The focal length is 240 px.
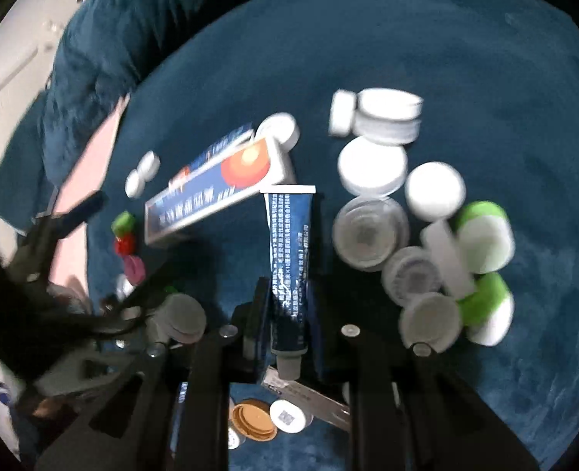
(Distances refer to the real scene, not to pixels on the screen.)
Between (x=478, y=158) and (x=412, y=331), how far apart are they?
4.41 inches

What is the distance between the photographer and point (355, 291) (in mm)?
130

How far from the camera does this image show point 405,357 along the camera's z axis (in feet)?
0.22

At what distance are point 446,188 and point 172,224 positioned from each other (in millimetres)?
181

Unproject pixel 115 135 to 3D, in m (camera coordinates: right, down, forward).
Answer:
(-0.329, -0.188, 0.324)

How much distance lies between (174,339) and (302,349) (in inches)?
3.67

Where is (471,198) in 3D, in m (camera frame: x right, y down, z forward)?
(0.108, -0.022, 0.107)

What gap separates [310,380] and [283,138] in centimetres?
15.7

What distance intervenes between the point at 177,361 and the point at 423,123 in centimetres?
18.2

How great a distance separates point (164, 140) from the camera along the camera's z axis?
0.760ft

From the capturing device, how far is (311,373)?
0.13 metres

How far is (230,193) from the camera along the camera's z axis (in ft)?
0.47

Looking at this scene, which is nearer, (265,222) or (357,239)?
(357,239)

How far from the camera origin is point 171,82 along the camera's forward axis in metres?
0.26

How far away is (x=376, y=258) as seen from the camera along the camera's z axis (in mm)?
113

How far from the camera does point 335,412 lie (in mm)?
105

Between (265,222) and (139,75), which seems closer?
(265,222)

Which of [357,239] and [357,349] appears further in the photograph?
[357,239]

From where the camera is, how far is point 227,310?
161mm

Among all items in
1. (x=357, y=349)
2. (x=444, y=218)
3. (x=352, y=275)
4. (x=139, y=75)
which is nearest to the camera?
(x=357, y=349)

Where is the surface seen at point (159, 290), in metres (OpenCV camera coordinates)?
(-0.104, 0.044, 0.164)

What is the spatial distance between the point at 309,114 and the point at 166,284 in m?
0.18

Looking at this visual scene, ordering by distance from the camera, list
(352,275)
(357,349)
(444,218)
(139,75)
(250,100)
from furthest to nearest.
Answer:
(139,75) > (250,100) > (352,275) > (444,218) > (357,349)
